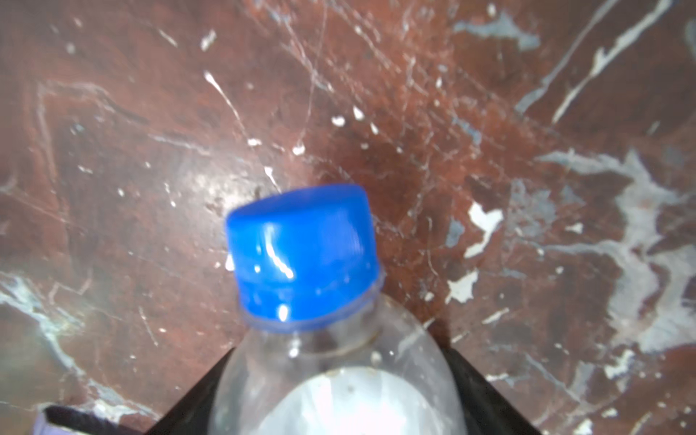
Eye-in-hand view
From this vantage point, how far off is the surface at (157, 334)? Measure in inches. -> 4.2
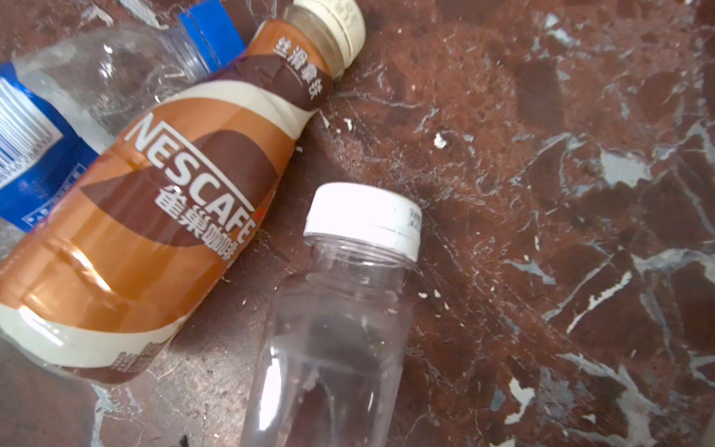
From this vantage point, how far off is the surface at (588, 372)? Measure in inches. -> 6.0
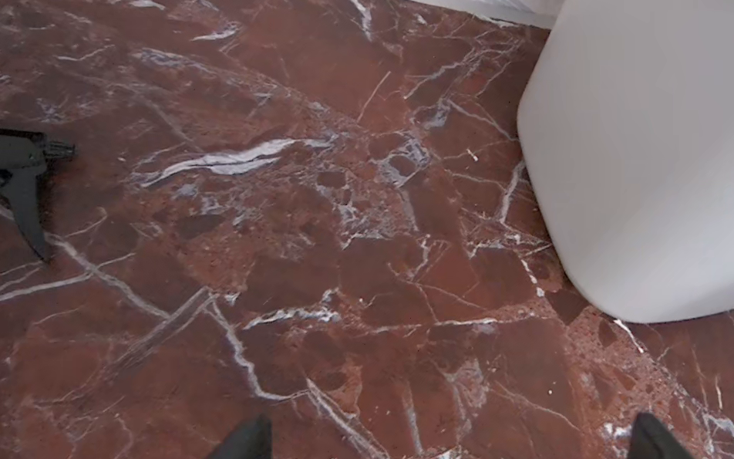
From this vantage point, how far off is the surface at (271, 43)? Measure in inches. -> 16.7
